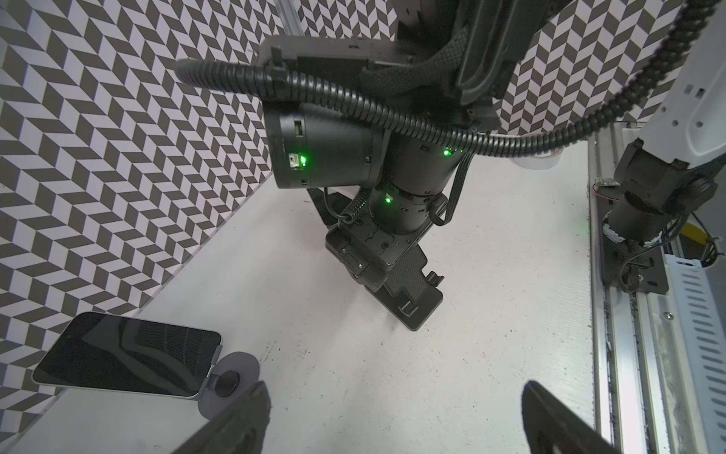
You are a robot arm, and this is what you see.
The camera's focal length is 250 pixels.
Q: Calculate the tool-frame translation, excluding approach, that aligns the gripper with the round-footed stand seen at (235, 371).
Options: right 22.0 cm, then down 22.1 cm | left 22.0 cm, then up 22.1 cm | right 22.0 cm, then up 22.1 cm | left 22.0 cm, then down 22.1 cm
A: left 22.0 cm, then down 22.1 cm
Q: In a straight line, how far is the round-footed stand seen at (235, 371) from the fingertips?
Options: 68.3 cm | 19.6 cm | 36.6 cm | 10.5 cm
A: 36.6 cm
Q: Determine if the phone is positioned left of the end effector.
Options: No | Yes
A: Yes
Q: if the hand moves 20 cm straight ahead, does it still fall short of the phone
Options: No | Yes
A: No
